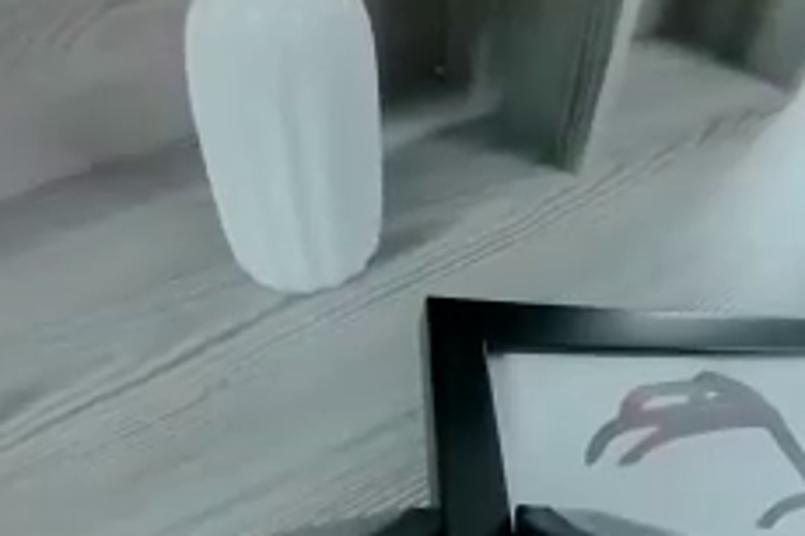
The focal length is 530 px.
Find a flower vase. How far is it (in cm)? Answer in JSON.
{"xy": [285, 92], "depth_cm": 14.2}
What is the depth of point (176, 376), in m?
0.17
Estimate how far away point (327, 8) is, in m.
0.14
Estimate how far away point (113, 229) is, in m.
0.21
